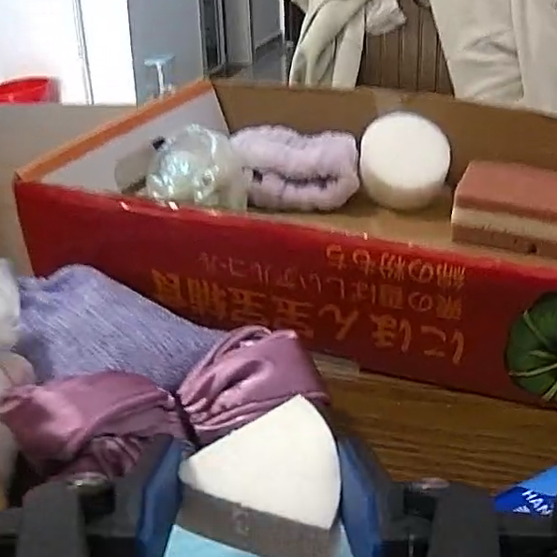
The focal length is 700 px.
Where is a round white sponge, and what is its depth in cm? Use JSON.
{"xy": [404, 160], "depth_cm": 43.6}
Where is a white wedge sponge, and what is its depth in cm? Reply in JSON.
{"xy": [267, 497], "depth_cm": 12.3}
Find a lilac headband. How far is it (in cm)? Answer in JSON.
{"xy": [295, 165], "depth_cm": 45.1}
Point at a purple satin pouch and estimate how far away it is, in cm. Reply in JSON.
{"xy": [164, 408], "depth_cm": 22.4}
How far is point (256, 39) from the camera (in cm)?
435.3
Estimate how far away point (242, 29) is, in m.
4.083
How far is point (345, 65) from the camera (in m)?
1.101
